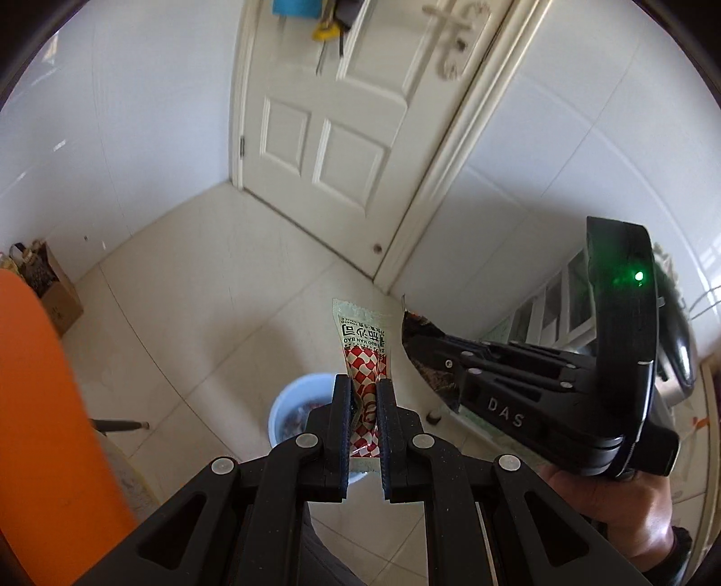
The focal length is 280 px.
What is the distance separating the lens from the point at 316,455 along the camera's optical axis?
0.231ft

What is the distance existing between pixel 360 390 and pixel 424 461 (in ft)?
0.15

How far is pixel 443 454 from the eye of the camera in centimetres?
6.6

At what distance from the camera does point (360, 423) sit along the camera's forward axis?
10.4 centimetres

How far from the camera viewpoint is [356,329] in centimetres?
12.3

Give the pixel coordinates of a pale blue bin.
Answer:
(293, 408)

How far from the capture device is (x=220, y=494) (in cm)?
5.1

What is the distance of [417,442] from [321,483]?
0.097 ft

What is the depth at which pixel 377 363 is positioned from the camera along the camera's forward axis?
115 millimetres

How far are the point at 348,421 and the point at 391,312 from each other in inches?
38.12

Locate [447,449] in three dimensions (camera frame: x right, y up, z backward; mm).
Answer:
(25, -42, -68)

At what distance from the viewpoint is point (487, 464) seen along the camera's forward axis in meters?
0.06

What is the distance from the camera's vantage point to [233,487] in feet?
0.18

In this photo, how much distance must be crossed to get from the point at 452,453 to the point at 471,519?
0.03m

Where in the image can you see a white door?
(343, 117)

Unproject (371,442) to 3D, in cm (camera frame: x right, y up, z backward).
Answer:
(0.5, -5.8, -10.4)

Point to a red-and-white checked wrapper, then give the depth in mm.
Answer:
[363, 343], 119 mm
